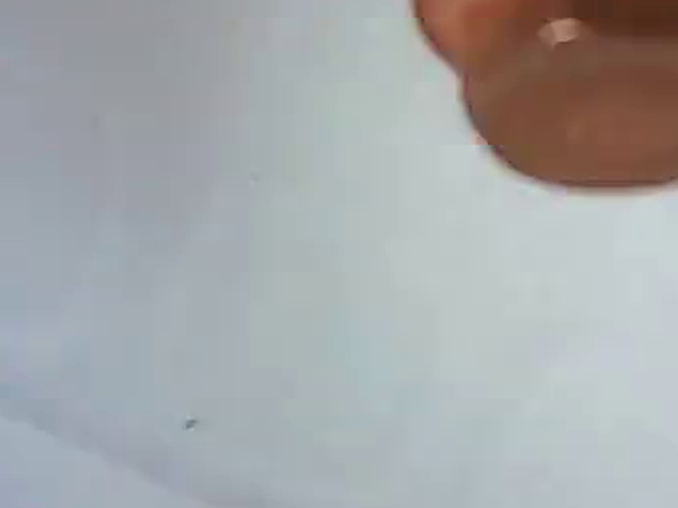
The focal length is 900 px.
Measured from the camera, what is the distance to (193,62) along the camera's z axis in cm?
31.4

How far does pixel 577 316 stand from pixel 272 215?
11.5 centimetres

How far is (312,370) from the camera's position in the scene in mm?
305

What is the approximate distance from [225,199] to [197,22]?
0.065 metres

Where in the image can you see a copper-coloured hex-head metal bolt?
(605, 30)

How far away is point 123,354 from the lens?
29.5 cm

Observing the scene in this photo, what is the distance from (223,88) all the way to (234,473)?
130 mm

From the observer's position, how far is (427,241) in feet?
1.048

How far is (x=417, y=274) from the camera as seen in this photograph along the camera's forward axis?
0.317 metres

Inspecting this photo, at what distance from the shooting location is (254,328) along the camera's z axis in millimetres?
304

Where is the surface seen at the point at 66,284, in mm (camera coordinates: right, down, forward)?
(-88, 10, 295)

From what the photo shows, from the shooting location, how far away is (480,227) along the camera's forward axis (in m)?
0.323

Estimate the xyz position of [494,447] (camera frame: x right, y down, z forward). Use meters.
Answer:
(0.053, 0.066, 0.312)

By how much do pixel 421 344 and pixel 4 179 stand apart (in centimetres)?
14.9

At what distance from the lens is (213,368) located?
0.300 meters
